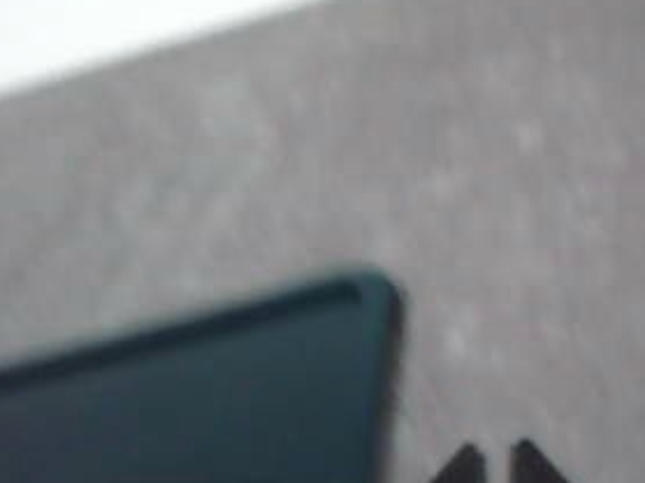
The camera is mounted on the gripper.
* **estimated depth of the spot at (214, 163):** 57.8 cm
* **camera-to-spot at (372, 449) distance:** 33.4 cm
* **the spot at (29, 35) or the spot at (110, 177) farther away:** the spot at (29, 35)
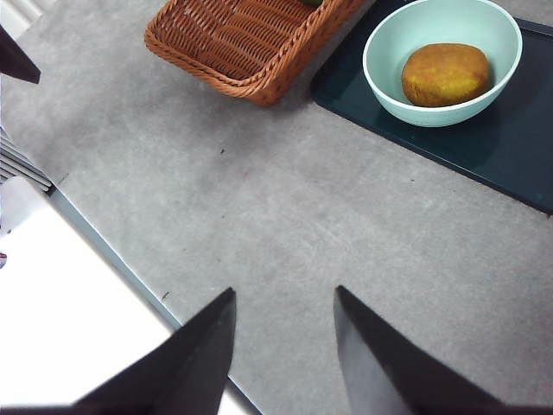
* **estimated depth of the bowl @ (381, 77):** 35.2 cm
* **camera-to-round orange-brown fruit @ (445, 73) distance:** 32.2 cm
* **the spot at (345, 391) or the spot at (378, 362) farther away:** the spot at (345, 391)
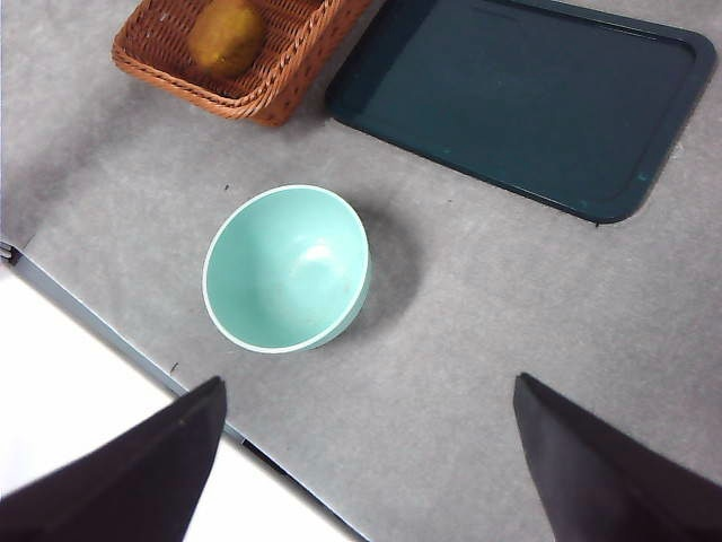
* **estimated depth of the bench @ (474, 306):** 35.1 cm
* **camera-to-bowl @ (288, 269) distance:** 39.2 cm
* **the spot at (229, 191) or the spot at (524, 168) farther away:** the spot at (229, 191)
